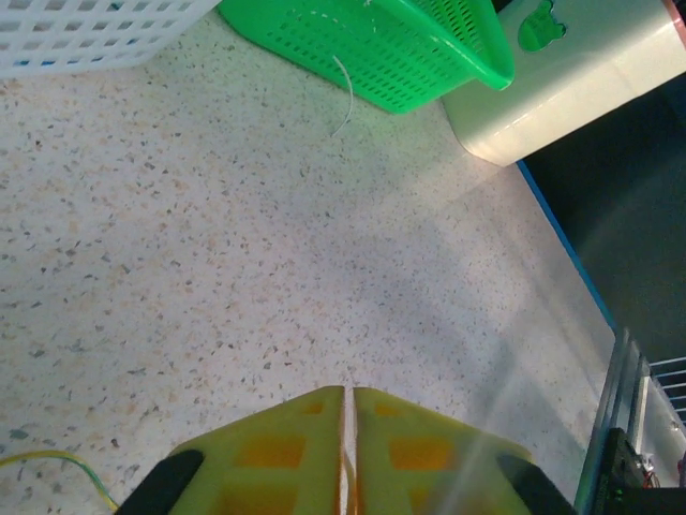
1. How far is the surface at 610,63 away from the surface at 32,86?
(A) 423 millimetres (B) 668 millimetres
(A)
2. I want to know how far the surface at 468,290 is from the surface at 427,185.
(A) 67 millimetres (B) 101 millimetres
(B)
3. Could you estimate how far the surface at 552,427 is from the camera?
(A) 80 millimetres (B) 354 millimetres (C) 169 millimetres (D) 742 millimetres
(B)
